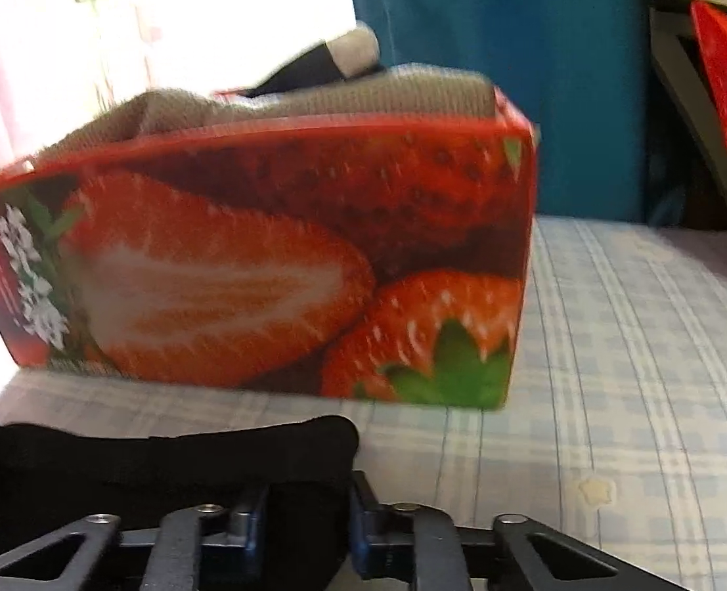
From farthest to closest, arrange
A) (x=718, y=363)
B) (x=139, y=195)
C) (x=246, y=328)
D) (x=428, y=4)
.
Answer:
(x=428, y=4)
(x=718, y=363)
(x=246, y=328)
(x=139, y=195)

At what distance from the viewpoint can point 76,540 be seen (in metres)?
0.068

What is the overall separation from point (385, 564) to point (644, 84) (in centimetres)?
46.3

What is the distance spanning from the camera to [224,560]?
0.076 metres

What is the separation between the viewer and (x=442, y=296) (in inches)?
7.64

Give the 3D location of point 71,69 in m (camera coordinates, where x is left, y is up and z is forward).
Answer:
(0.479, 0.414, 0.672)

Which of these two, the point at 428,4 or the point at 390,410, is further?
the point at 428,4

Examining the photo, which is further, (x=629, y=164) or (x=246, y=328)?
(x=629, y=164)

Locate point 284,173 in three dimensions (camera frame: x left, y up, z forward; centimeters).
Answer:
(2.8, 4.6, 17.8)

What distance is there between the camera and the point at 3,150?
1.861 feet

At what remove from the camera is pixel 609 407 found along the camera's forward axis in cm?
21.9

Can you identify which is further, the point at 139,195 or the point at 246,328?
the point at 246,328

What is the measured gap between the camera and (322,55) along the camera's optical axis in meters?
0.224

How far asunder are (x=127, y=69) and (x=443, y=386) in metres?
0.911

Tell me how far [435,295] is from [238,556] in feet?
0.446

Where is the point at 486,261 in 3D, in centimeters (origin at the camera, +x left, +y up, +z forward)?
(-4.7, 1.4, 18.3)

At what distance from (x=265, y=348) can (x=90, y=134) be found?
0.164m

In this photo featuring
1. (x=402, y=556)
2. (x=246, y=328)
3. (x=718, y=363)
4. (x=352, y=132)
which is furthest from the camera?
(x=718, y=363)

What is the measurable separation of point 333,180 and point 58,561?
0.149 metres

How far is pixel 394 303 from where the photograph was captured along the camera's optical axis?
0.200m

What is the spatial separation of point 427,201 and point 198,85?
198.6cm

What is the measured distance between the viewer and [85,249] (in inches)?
8.26

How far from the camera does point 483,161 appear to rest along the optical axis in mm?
164
